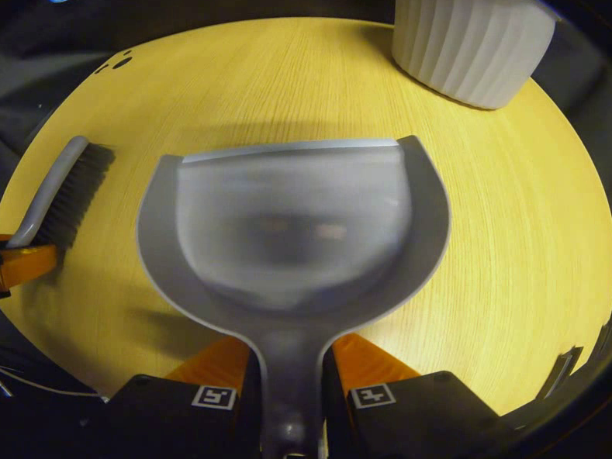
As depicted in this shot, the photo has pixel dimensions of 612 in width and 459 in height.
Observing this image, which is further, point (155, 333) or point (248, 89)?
point (248, 89)

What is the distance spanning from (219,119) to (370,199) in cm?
19.4

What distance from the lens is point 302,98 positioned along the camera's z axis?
0.246m

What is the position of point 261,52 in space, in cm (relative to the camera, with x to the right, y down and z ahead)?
(-6.4, -31.7, 29.2)

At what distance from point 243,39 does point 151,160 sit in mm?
324

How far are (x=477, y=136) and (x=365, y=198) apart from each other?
0.646 feet

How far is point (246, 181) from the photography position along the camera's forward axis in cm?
17.9

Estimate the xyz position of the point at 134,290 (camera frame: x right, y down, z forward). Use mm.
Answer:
(-151, 65, 177)

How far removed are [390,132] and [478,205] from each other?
0.399 ft

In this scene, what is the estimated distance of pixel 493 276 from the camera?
0.561 feet

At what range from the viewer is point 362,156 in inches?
6.98

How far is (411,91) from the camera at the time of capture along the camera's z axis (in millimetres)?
249

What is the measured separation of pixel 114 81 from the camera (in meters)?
0.311

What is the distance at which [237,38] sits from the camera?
0.317m

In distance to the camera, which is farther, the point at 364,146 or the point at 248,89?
the point at 248,89

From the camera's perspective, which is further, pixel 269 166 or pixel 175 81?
pixel 175 81

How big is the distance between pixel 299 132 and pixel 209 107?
0.124 metres

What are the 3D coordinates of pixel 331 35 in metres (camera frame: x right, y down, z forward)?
(0.057, -0.392, 0.311)

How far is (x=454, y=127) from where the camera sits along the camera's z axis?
229 mm

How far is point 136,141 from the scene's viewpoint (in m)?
0.238

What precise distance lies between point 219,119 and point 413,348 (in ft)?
1.023
